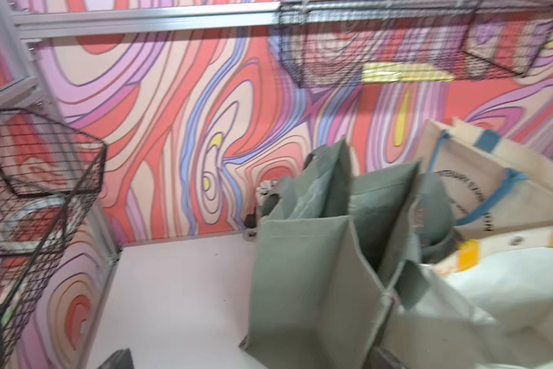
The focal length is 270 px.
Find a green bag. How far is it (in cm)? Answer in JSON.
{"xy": [349, 233], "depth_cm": 29.2}
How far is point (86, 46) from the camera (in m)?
0.48
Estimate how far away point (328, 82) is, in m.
0.58
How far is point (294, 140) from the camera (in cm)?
64.2
